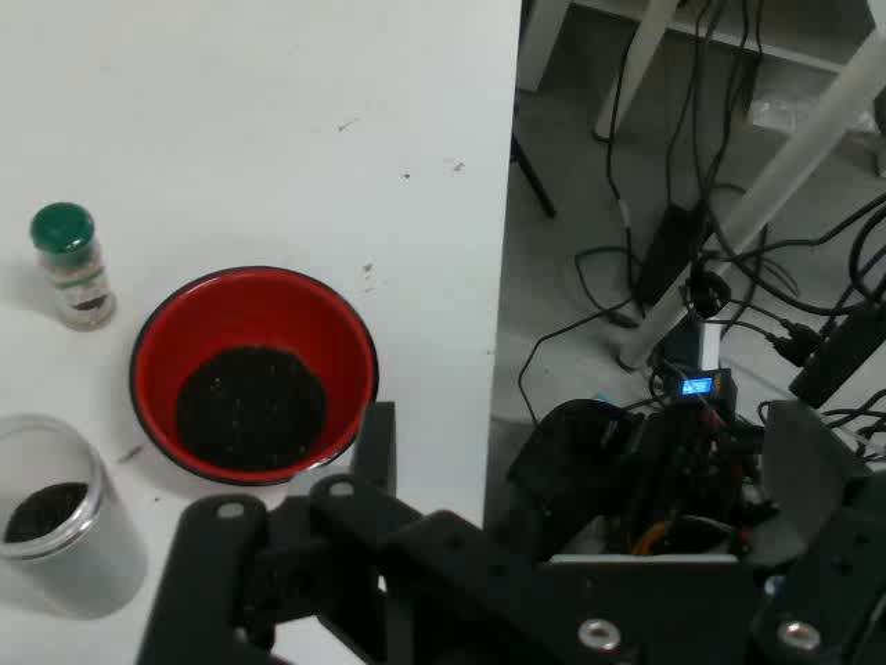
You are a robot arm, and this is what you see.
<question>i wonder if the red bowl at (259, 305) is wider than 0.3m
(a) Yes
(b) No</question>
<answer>b</answer>
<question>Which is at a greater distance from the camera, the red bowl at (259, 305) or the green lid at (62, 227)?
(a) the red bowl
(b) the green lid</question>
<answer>a</answer>
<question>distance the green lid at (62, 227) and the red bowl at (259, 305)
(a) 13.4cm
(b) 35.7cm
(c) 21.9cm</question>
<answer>a</answer>
